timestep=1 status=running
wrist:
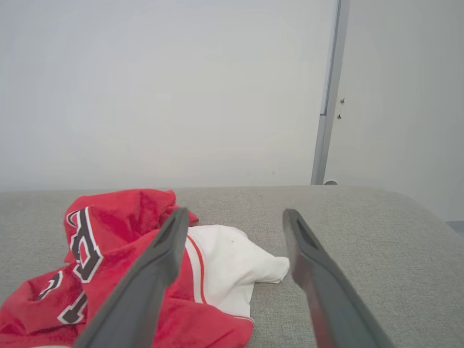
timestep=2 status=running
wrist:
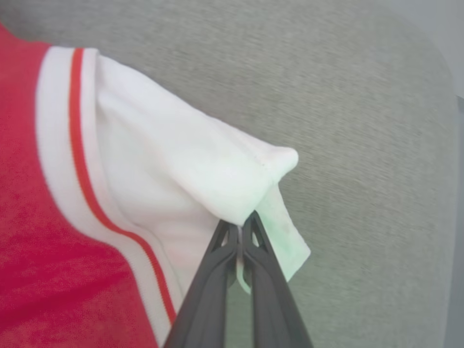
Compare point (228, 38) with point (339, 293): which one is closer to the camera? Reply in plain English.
Comparing point (228, 38) and point (339, 293), the smaller distance from the camera belongs to point (339, 293).
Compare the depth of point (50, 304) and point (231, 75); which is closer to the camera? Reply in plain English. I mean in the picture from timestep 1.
Looking at point (50, 304) and point (231, 75), the camera sits closer to point (50, 304).
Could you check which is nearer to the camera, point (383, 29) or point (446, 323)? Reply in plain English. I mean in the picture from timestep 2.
Depth-wise, of point (383, 29) and point (446, 323), the nearer is point (446, 323).
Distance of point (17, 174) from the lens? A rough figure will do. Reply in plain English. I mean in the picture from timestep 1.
From where the picture was taken, point (17, 174) is about 60 cm away.
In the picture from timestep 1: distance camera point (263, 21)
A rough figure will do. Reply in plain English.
The estimated depth of point (263, 21) from the camera is 49 cm.
